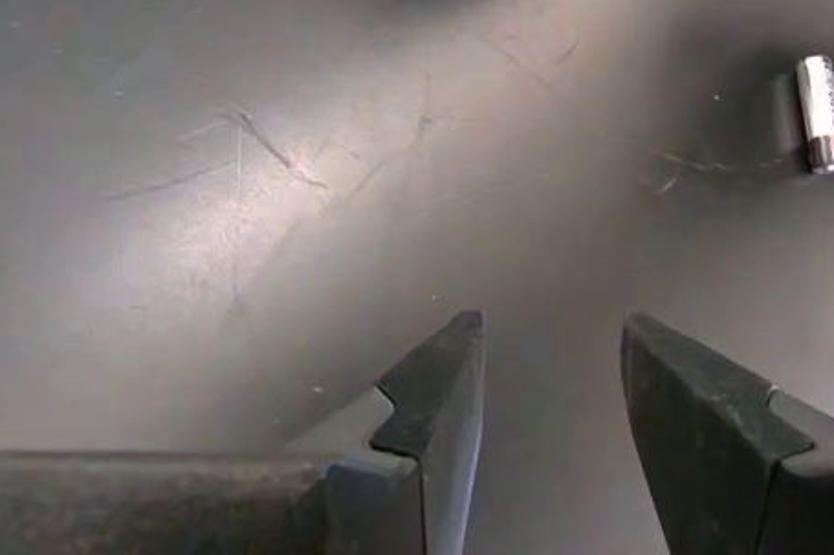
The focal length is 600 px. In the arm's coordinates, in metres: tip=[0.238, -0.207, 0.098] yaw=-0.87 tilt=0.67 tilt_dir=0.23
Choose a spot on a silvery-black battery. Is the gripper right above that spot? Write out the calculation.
Silvery-black battery: at (814, 70)
Going straight down, the gripper lands at: (429, 354)
Gap right in the image ≈ 0.162 m
Gap up in the image ≈ 0.122 m
Image right, in the arm's axes = (cos(yaw), sin(yaw)) = (cos(-0.87), sin(-0.87)) = (0.645, -0.764)
Image up, in the arm's axes = (-sin(yaw), cos(yaw)) = (0.764, 0.645)
Move = gap right × image right + gap up × image up = 0.162 × (0.645, -0.764) + 0.122 × (0.764, 0.645) = (0.198, -0.045) m
Target = tip + move = (0.238, -0.207) + (0.198, -0.045) = (0.436, -0.252) m
Length of the move = √(0.198² + (-0.045)²) = 0.203 m
Lined up (within 0.02 m)? 0.203 ≥ 0.02, so no
